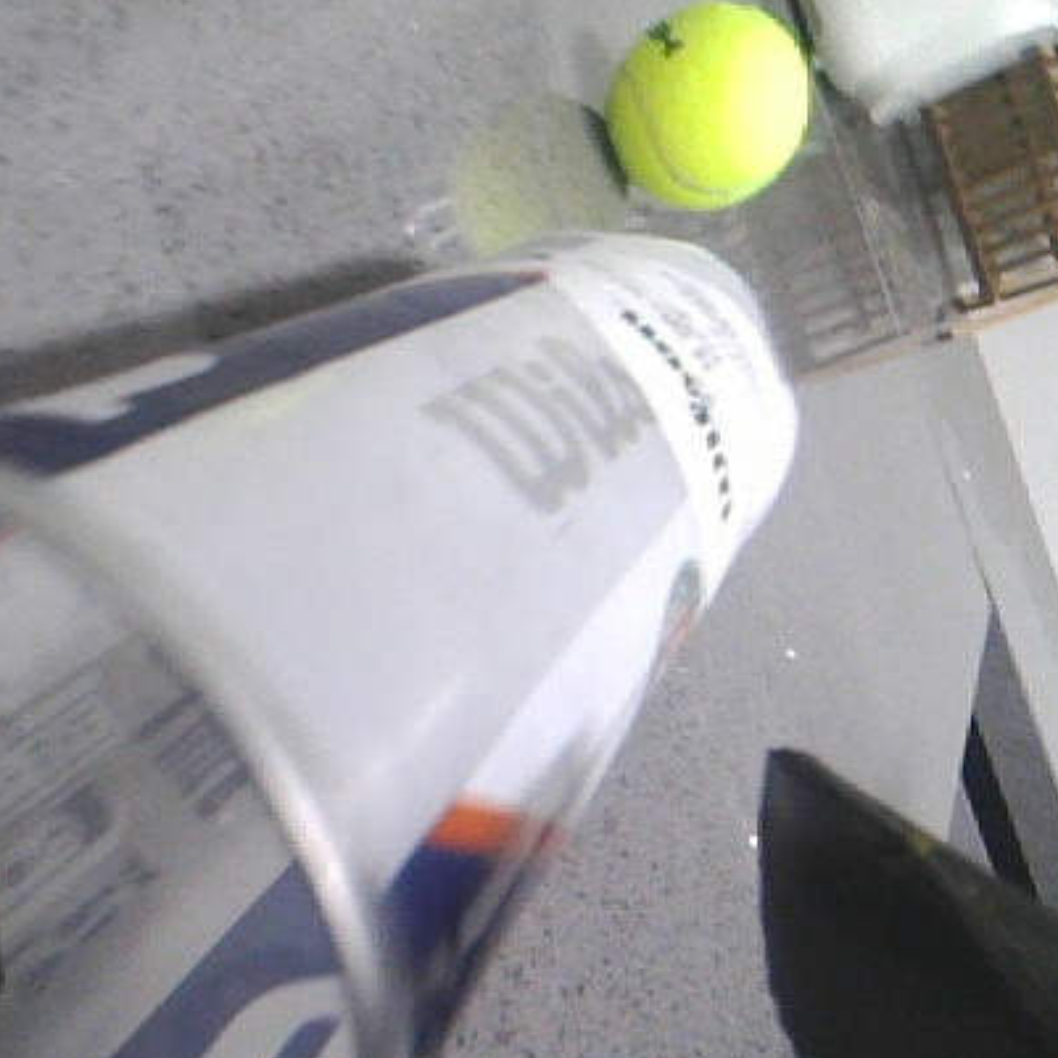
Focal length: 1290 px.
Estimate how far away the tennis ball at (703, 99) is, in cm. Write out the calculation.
Actual size ≈ 6.5 cm
Opposite edges: (624, 60), (796, 147)
Apparent size = √((796 - 624)² + (147 - 60)²) = 193 px
Depth = focal length × actual size / apparent size = 1290 × 6.5 / 193 = 43.4 cm
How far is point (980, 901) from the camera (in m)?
0.08
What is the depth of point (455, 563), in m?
0.12
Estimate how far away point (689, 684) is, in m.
0.37
